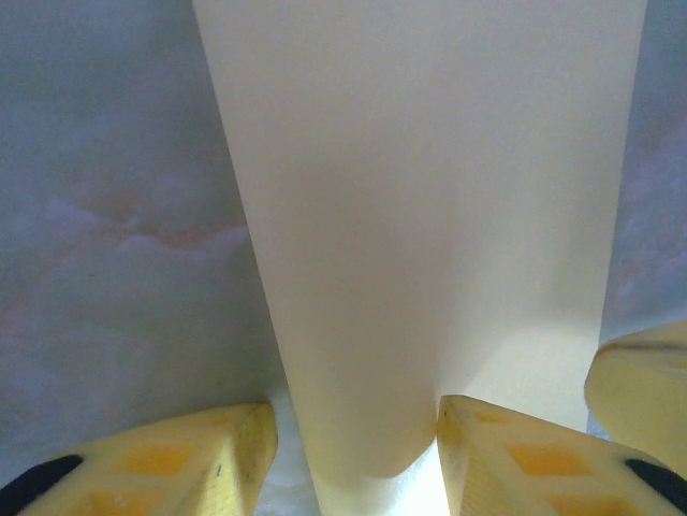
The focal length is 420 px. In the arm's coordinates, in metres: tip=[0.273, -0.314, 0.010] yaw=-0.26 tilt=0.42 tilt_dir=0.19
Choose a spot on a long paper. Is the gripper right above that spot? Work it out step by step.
Long paper: pixel (425, 149)
Spot straight below the gripper: (346, 386)
Gap right in the image ≈ 0.015 m
Gap up in the image ≈ 0.053 m
Image right, in the arm's axes = (cos(yaw), sin(yaw)) = (cos(-0.26), sin(-0.26)) = (0.966, -0.257)
Image up, in the arm's axes = (-sin(yaw), cos(yaw)) = (0.257, 0.966)
Move = gap right · image right + gap up · image up = 0.015 · (0.966, -0.257) + 0.053 · (0.257, 0.966) = (0.028, 0.047) m
Target = tip + move = (0.273, -0.314) + (0.028, 0.047) = (0.301, -0.267) m
Distance to move = √(0.028² + 0.047²) = 0.055 m
Lined up (within 0.02 m)? 0.055 ≥ 0.02, so no
